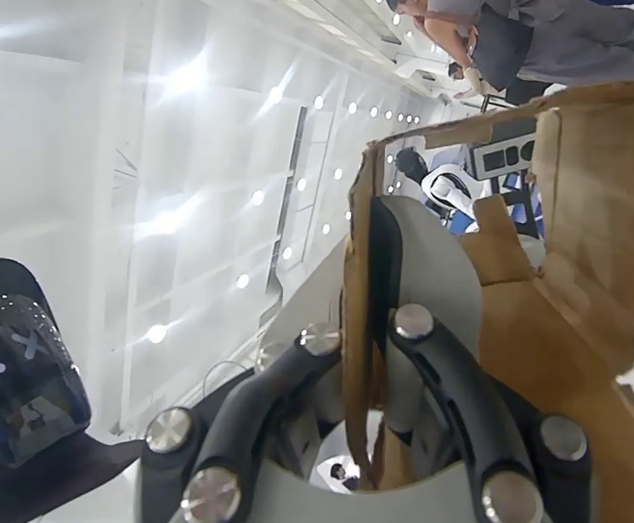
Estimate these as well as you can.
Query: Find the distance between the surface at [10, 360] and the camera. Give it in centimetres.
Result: 41.3 centimetres
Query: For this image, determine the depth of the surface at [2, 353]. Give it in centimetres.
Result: 41.2 centimetres
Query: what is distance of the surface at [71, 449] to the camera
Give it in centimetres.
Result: 42.1 centimetres
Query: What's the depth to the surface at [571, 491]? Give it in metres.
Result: 0.060 metres
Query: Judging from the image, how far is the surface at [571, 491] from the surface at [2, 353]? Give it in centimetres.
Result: 48.9 centimetres
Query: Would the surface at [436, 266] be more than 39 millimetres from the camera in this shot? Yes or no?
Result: yes
